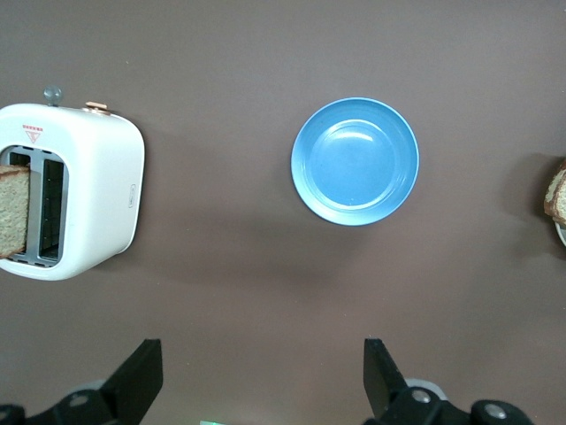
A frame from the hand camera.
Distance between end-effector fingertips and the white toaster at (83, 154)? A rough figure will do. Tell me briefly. About 0.37 meters.
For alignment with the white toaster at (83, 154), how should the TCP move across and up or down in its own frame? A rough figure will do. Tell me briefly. Move 0.24 meters left and 0.11 meters up.
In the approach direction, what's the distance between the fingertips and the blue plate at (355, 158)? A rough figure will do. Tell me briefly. 0.40 meters or so.
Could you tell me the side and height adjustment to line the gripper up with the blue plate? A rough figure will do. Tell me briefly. That's 0.12 meters right and 0.12 meters up.
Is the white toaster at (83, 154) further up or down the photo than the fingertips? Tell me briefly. The white toaster at (83, 154) is further up in the photo.
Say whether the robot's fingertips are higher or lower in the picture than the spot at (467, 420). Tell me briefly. The robot's fingertips are higher in the picture.
